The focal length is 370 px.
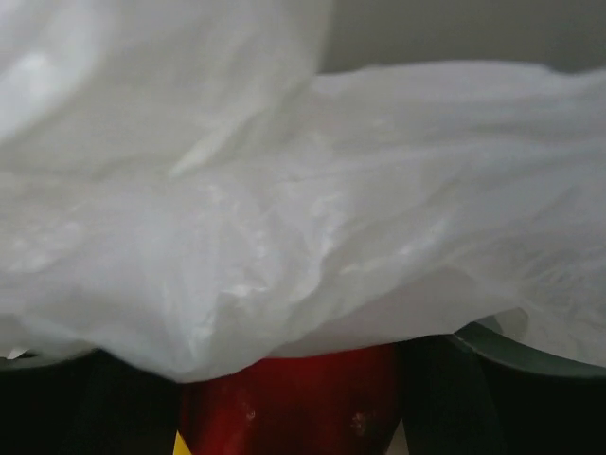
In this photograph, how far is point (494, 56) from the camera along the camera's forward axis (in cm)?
13.7

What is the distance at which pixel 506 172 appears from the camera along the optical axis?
0.423 feet

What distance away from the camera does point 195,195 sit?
0.15 metres

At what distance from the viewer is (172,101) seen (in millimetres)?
172

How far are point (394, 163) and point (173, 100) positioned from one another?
10.6cm

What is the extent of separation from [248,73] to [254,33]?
0.02 meters

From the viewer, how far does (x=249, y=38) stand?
0.17m

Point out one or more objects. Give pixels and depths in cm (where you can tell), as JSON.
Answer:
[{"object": "glossy round red fruit", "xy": [294, 403]}, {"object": "bag", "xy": [285, 238], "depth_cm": 12.8}]

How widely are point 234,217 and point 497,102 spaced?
104mm

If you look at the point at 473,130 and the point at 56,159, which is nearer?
the point at 473,130

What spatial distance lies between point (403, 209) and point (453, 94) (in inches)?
1.91

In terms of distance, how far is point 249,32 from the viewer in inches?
6.55

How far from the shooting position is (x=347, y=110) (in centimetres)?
15.2

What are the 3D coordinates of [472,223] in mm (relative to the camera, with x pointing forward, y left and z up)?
(128, -59, 3)

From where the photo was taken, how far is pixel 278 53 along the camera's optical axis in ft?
0.54

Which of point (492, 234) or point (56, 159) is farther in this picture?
point (56, 159)

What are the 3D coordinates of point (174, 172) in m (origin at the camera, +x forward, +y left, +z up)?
(0.159, 0.055, 0.025)
